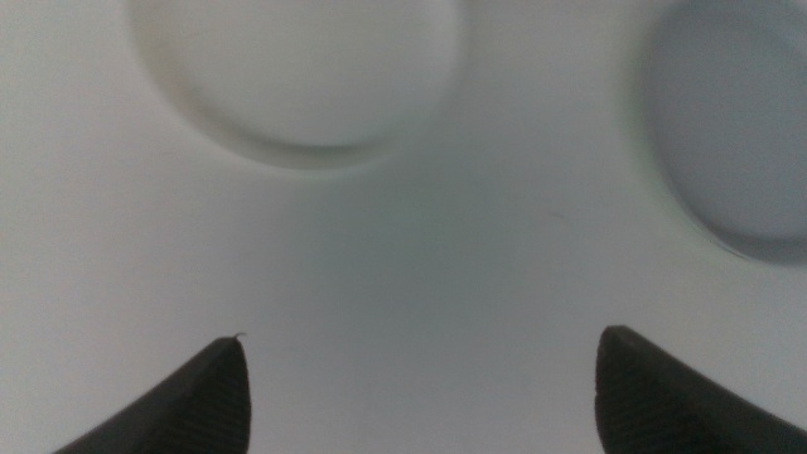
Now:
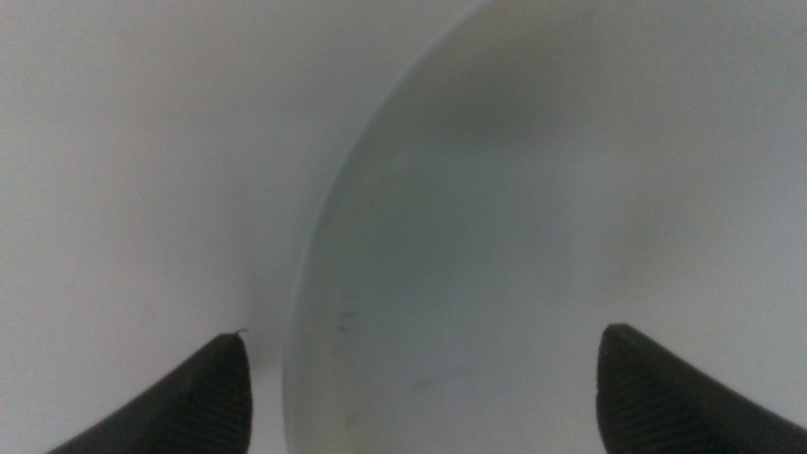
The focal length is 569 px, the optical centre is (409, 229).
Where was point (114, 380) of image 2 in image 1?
[70, 26]
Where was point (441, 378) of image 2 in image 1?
[214, 38]
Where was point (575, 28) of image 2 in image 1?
out of view
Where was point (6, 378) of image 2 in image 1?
[26, 22]
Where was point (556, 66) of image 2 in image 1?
out of view
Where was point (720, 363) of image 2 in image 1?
[353, 47]
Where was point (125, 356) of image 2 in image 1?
[75, 17]
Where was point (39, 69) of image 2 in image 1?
out of view
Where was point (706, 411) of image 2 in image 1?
on the gripper
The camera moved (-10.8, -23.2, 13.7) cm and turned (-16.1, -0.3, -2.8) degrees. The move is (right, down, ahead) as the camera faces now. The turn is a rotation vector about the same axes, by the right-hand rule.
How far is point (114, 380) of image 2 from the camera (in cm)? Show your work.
In image 1: (70, 26)
Lens distortion: small
With the camera's turn undone = (70, 26) rotated by (16.1, 0.3, 2.8) degrees = (35, -200)
Disparity in y = -200 - 380 = -580 px
Pixels from centre = -200 - 229 = -429 px
Depth = (focal length · move down - pixels from centre · move ahead) / disparity = (569 · (-23.2) - (-429) · 13.7) / (-580) = (-13200.8 - (-5877.3)) / (-580) = -7323.5 / (-580) = 12.6 cm
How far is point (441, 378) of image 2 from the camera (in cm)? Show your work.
In image 1: (214, 38)
Lens distortion: small
With the camera's turn undone = (214, 38) rotated by (16.1, 0.3, 2.8) degrees = (203, -175)
Disparity in y = -175 - 378 = -553 px
Pixels from centre = -175 - 229 = -404 px
Depth = (focal length · move down - pixels from centre · move ahead) / disparity = (569 · (-23.2) - (-404) · 13.7) / (-553) = (-13200.8 - (-5534.8)) / (-553) = -7666 / (-553) = 13.9 cm
